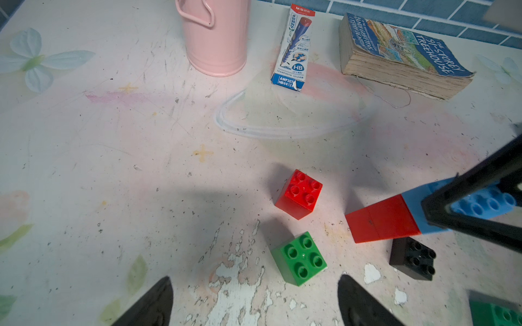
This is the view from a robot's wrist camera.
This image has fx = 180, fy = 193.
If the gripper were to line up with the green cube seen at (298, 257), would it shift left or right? right
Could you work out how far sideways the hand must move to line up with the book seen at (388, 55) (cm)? right 21.6 centimetres
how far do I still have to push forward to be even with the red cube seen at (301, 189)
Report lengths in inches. 3.8 inches
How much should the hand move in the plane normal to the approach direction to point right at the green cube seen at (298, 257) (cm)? right 3.7 centimetres and down 4.4 centimetres
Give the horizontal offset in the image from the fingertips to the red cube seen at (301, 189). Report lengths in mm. right 47 millimetres
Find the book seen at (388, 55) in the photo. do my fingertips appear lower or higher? lower
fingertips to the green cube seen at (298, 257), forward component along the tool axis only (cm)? 4.9 centimetres
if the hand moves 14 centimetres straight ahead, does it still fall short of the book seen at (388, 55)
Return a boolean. true
